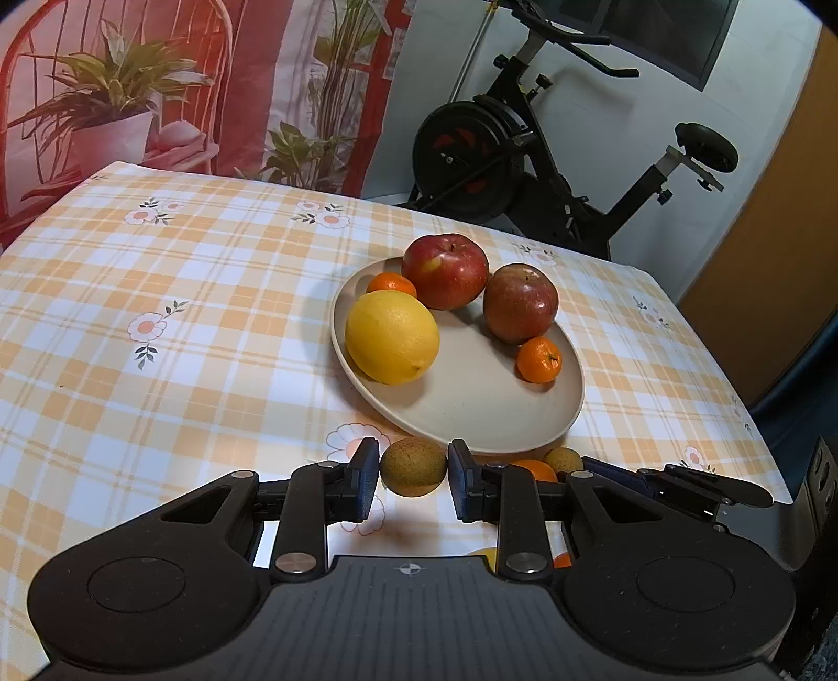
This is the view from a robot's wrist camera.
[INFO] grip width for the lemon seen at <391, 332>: 59 millimeters
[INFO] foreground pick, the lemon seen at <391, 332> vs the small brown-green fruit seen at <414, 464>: the small brown-green fruit
